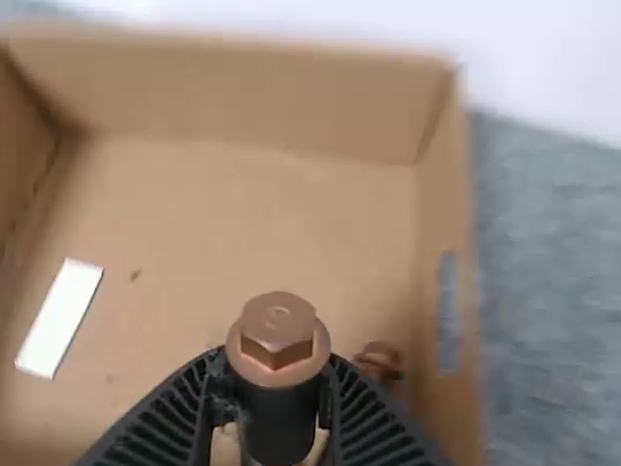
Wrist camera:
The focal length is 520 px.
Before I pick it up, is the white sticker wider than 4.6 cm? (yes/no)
No.
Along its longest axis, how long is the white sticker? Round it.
Approximately 5 cm.
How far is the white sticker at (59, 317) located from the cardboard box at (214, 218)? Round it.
Approximately 8 cm.
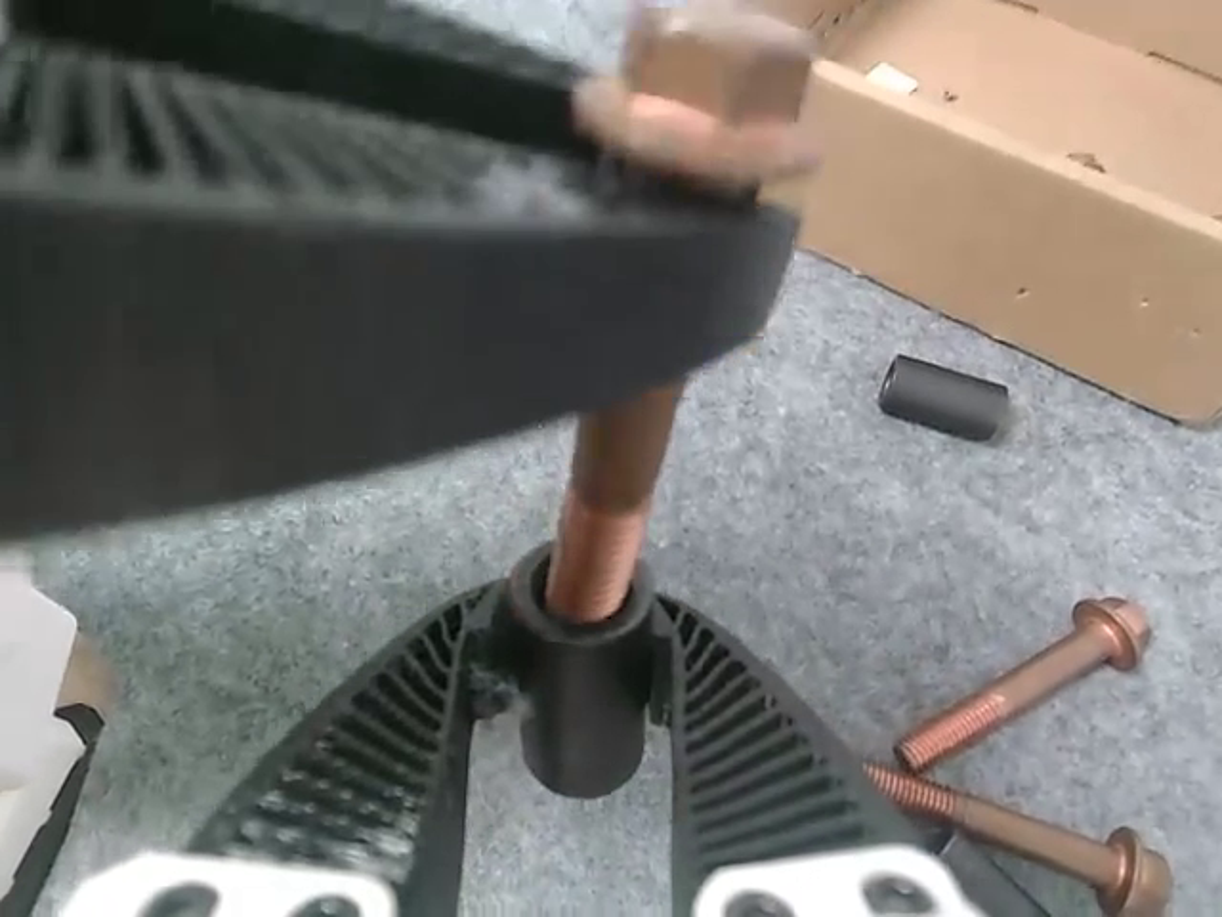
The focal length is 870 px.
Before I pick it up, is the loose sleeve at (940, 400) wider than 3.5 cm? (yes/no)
No.
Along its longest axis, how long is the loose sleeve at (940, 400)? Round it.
Approximately 4 cm.
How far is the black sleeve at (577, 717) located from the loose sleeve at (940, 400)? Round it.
Approximately 18 cm.
